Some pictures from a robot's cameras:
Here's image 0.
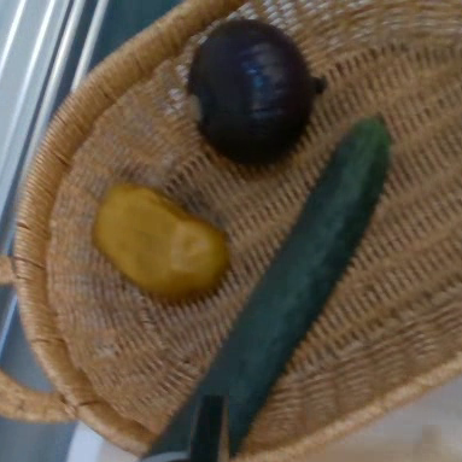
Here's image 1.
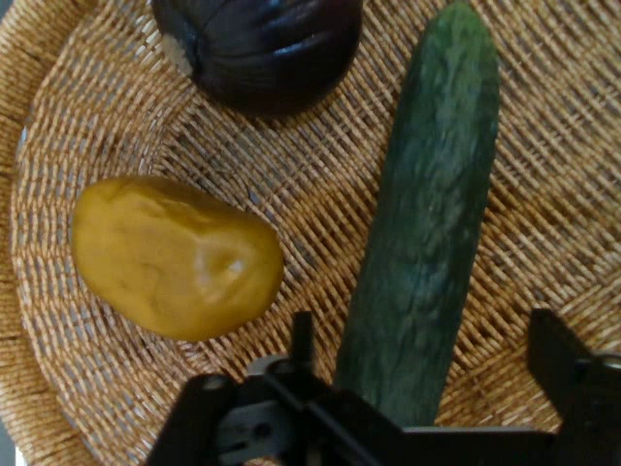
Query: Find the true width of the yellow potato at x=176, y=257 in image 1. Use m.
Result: Approximately 0.062 metres.
